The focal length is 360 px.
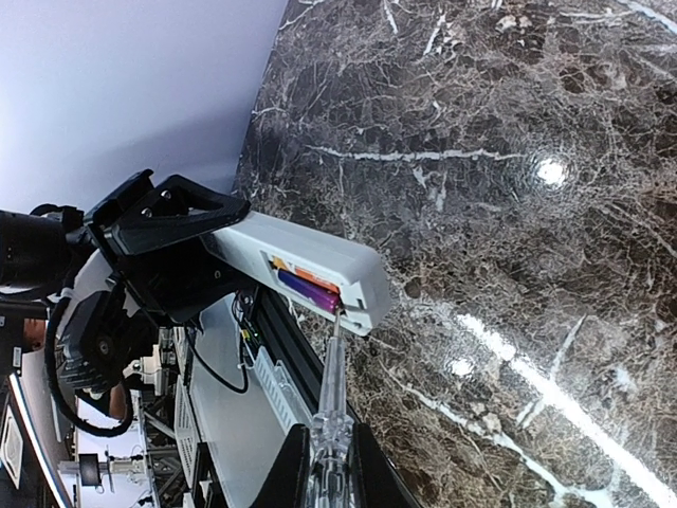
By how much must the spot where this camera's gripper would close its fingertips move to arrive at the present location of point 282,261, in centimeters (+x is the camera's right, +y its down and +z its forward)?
(-2.1, -4.9, 6.8)

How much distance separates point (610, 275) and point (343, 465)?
0.152 m

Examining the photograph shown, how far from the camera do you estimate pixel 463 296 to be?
0.218m

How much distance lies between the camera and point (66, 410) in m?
0.157

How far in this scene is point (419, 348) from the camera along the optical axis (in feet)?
0.807

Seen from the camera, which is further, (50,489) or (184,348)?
(50,489)

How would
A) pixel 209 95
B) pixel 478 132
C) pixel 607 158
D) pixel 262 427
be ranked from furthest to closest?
pixel 209 95
pixel 262 427
pixel 478 132
pixel 607 158

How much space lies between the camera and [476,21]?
0.694ft

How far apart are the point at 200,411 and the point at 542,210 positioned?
2.765 feet

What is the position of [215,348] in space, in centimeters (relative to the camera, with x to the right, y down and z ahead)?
(-22.4, 18.5, 67.9)

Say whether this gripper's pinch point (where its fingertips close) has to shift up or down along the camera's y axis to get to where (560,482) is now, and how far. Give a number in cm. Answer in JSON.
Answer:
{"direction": "down", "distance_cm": 7.1}

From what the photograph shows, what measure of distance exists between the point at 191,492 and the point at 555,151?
1.077 m

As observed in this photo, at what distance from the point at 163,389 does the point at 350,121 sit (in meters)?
1.307

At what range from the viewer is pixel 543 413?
0.527ft

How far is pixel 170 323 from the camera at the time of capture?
241mm

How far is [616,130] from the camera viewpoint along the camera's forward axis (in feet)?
0.447

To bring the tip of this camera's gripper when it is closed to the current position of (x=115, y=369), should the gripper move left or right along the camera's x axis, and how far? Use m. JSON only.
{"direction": "left", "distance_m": 0.115}

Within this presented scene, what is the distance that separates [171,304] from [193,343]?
0.695 metres

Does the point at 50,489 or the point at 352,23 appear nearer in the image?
the point at 352,23

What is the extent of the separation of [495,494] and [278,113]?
0.513m

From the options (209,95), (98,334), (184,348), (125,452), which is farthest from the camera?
(125,452)

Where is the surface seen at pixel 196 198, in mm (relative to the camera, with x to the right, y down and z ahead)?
(-81, -35, 212)

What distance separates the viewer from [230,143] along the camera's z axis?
0.647 meters

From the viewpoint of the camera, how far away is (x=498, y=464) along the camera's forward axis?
177 millimetres

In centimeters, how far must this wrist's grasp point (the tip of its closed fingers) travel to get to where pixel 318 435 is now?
0.8

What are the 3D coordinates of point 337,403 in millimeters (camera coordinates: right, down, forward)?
(3, 43, 100)

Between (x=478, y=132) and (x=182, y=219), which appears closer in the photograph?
(x=182, y=219)
